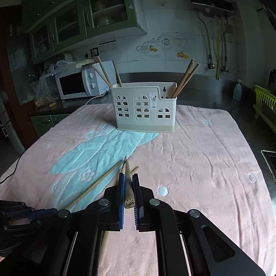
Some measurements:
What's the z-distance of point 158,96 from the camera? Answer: 0.343 m
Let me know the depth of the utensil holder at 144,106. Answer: 0.368 m
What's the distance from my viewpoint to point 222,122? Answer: 0.438 m
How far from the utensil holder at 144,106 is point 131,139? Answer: 0.102 m
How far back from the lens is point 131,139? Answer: 0.384 m
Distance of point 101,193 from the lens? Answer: 0.237 m
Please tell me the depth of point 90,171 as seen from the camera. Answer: 0.291 m
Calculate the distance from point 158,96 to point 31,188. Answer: 0.422 m
